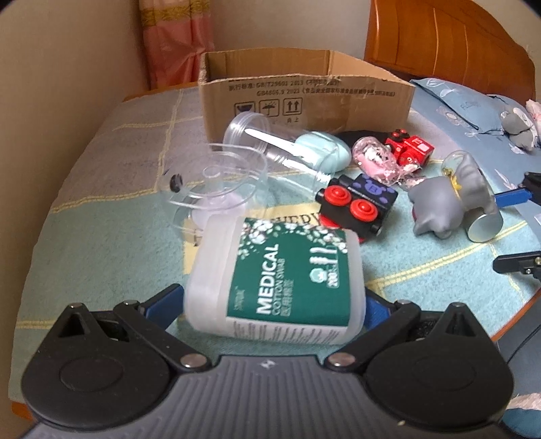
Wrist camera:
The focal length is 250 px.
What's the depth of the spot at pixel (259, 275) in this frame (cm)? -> Looks like 11.2 centimetres.
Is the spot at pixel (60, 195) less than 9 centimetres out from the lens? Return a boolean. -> false
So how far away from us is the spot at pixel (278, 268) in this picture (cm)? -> I'd estimate 11.5 centimetres.
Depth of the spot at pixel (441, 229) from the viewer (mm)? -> That's 161 millimetres.
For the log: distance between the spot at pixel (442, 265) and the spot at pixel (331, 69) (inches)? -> It's about 16.9 inches.
